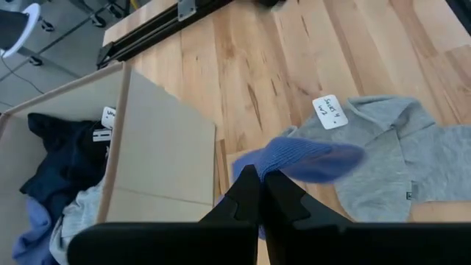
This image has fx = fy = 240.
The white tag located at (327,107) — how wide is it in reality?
3.5 cm
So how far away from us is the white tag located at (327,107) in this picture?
33.8 cm
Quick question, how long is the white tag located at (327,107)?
4.9 cm
